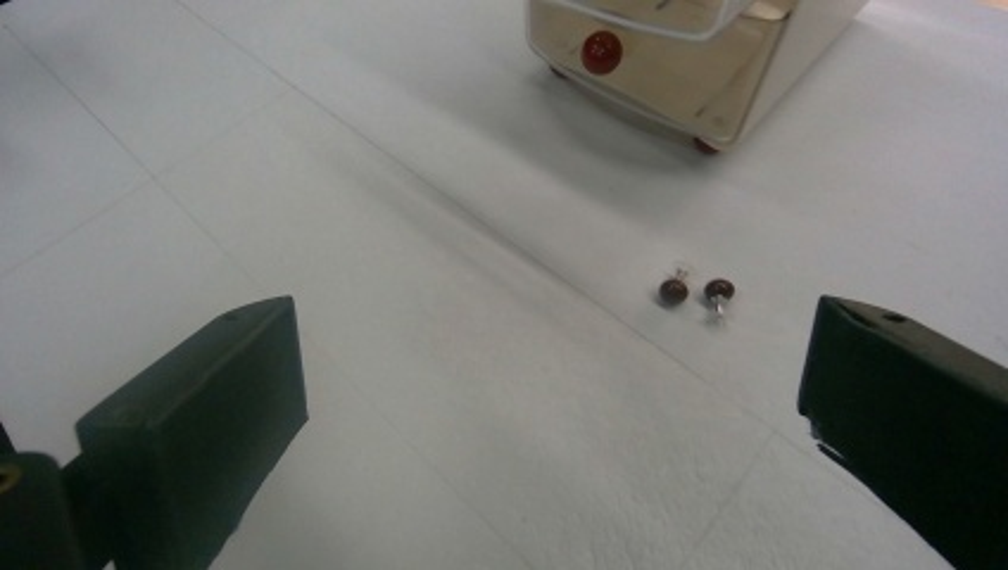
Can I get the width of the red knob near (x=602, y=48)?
0.6 in
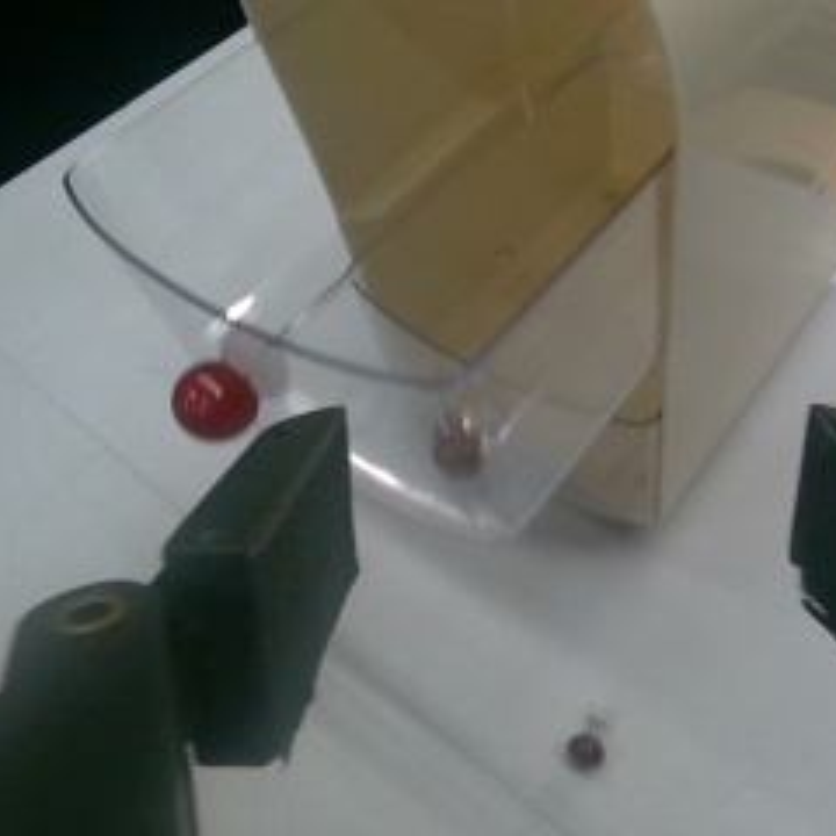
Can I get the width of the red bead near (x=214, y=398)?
0.6 in
